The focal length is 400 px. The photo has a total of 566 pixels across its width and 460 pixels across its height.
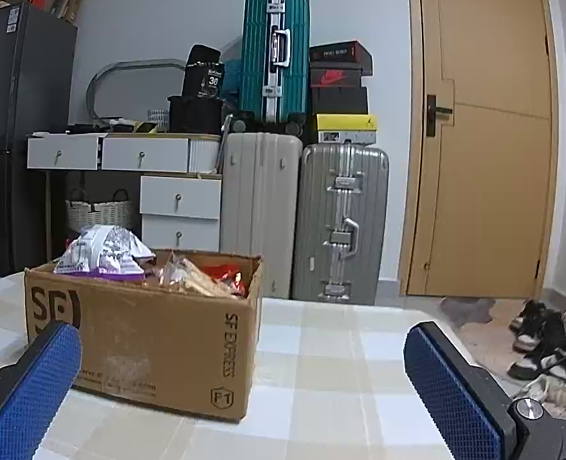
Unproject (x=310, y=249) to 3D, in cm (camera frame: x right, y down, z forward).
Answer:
(11.6, 8.4, 167.5)

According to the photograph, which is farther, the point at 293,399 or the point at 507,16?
the point at 507,16

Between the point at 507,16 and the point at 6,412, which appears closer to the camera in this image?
the point at 6,412

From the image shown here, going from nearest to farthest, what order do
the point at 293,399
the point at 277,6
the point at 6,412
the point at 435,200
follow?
the point at 6,412 < the point at 293,399 < the point at 277,6 < the point at 435,200

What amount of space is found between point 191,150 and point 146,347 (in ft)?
4.775

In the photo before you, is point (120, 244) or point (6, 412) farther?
point (120, 244)

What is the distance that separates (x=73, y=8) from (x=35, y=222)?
1.395 meters

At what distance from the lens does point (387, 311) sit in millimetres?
590

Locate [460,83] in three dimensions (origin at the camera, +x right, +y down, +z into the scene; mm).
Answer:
(1079, -850, 2079)

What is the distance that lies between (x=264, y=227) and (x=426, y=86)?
4.255 feet

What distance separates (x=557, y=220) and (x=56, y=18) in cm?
346.0

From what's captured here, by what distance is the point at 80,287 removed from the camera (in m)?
0.288

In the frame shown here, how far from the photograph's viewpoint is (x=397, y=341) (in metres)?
0.487

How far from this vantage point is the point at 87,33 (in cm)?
206.0

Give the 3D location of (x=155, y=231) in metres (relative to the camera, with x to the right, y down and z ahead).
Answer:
(-0.575, 0.008, 1.729)

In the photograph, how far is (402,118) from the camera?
210.8 centimetres

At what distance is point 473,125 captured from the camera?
211.8 cm

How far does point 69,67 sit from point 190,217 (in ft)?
4.502

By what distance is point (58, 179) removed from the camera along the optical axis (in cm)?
183.5

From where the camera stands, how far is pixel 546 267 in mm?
2285

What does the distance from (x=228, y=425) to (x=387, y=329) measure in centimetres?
29.9

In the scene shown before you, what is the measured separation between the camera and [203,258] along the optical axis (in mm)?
448

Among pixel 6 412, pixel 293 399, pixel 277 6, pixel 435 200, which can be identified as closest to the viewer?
pixel 6 412
